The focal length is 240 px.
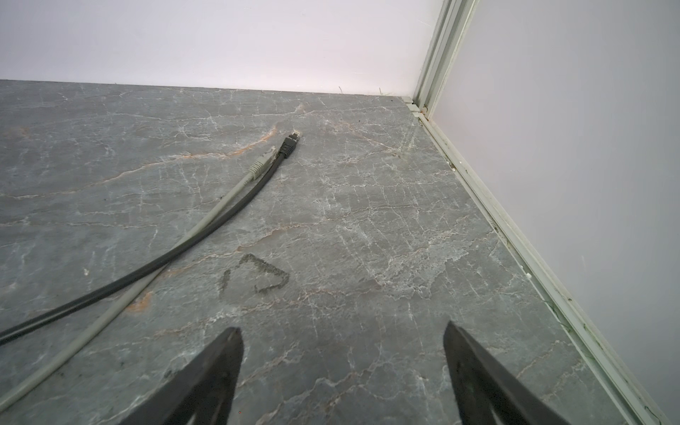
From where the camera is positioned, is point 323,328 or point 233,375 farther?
point 323,328

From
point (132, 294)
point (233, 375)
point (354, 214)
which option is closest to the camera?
point (233, 375)

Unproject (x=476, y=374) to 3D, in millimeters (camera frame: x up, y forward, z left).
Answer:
(-50, 75, -42)

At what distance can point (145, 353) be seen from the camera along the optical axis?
0.143 metres

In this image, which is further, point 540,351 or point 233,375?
point 540,351

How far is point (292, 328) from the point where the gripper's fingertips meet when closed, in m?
0.082

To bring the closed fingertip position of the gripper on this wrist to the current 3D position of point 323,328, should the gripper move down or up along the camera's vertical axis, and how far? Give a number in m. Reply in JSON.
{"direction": "down", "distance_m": 0.030}

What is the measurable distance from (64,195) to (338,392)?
10.65 inches

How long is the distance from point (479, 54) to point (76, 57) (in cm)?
56.2

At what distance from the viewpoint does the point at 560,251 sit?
10.47 inches

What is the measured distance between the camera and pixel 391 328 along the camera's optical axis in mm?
171

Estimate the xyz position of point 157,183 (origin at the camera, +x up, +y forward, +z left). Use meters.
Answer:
(0.018, 0.227, 0.178)

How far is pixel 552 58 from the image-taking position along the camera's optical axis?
0.857 ft

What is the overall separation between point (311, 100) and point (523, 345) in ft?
1.203

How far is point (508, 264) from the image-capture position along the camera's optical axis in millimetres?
220

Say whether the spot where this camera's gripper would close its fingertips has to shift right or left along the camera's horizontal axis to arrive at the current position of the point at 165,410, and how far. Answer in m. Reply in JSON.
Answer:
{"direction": "left", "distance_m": 0.041}

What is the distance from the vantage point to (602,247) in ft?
0.756

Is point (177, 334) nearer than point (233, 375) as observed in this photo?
No

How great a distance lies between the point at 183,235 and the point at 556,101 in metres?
0.392

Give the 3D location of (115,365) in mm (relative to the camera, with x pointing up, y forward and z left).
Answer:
(-87, 138, 132)

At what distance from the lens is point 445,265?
21.1cm

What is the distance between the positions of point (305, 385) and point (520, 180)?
0.325 m

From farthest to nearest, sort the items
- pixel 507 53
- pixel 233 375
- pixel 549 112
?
pixel 507 53 > pixel 549 112 > pixel 233 375

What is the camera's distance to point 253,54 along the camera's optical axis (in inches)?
14.43

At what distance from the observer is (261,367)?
0.481ft

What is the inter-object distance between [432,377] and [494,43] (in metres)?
0.385

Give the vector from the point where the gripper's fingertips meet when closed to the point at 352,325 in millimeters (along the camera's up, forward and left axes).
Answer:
(-30, 74, -7)
